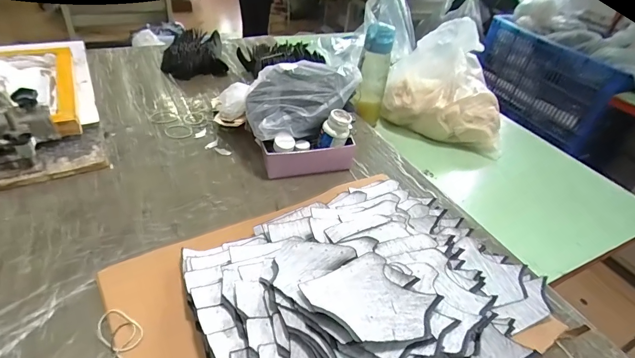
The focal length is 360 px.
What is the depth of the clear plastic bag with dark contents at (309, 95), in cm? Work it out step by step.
Edges: (246, 98), (357, 88)
Real size ~ 20.8 cm
Size in the image = sqrt((357 - 246)**2 + (98 - 88)**2) = 111 px
Distance = focal length * real size / size in the image = 360 * 20.8 / 111 = 67.5 cm
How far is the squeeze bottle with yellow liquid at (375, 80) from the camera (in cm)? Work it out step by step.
Edges: (382, 22), (365, 121)
Real size ~ 23.7 cm
Size in the image = sqrt((382 - 365)**2 + (121 - 22)**2) = 100 px
Distance = focal length * real size / size in the image = 360 * 23.7 / 100 = 85.3 cm
